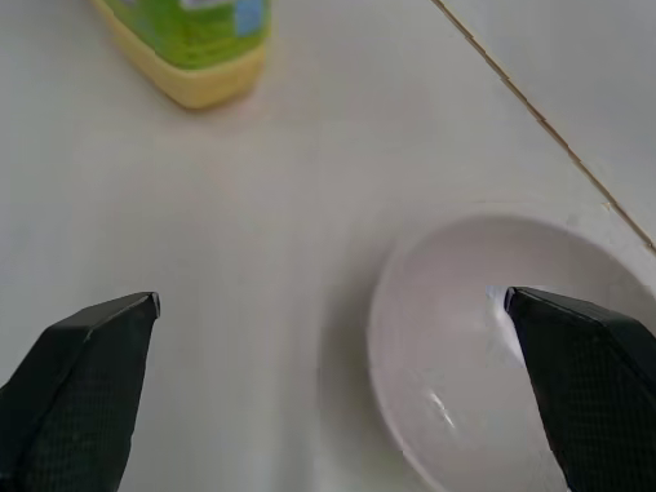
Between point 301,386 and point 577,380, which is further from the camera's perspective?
point 301,386

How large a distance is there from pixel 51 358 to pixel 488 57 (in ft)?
1.093

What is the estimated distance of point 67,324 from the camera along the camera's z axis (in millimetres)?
75

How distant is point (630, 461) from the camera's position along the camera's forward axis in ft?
0.218

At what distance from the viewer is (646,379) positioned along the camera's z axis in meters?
0.065

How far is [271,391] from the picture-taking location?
0.690ft

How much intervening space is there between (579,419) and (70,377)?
0.074 metres

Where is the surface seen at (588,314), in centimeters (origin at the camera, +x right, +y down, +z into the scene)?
(4.0, 1.1, 7.9)

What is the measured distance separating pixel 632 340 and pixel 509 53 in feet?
1.033

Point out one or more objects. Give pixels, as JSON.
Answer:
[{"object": "bowl", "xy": [495, 368]}]

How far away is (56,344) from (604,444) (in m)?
0.079

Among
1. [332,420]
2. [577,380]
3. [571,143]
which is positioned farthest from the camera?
[571,143]

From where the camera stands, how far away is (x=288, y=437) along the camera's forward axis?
0.203m

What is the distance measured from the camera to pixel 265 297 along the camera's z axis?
0.229 meters

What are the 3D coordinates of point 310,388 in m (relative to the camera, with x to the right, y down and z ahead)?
(-0.007, 0.060, 0.213)

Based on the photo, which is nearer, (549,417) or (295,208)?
(549,417)

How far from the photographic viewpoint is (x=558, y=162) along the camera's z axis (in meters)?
0.302

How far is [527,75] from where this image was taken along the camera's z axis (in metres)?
0.337
